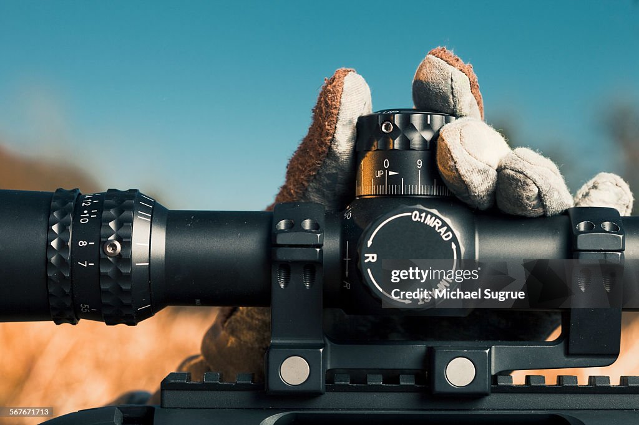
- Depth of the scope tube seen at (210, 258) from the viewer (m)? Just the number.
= 0.308
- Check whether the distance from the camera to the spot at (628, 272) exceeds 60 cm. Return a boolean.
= False
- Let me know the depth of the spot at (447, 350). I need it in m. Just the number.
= 0.301
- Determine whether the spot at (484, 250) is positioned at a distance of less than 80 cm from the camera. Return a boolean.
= True
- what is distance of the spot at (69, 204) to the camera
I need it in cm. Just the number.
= 30.6
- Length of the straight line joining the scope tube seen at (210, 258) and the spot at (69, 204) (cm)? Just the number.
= 4.7
